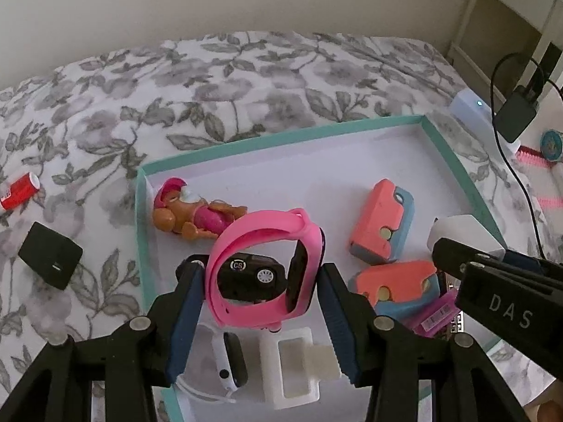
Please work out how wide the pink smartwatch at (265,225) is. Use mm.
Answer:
About 45 millimetres
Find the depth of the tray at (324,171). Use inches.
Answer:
About 9.7 inches
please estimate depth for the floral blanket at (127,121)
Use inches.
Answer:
About 11.2 inches
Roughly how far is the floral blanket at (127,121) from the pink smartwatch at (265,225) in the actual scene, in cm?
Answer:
About 25.0 centimetres
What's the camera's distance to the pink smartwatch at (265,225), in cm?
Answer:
About 10.9 centimetres
